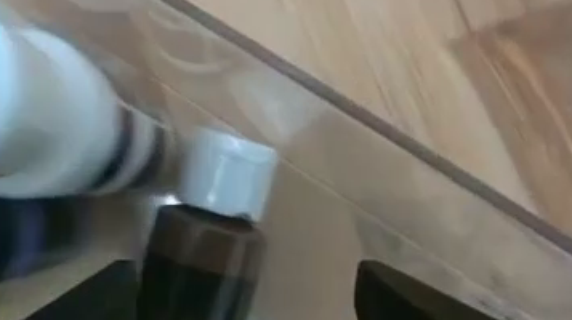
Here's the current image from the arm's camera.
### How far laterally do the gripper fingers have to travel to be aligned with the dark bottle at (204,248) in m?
left 0.012 meters

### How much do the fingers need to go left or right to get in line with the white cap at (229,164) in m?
left 0.005 meters

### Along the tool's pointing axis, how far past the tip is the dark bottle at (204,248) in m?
0.025 meters

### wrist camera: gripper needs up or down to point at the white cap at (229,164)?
up

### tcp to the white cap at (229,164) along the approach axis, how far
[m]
0.043 meters

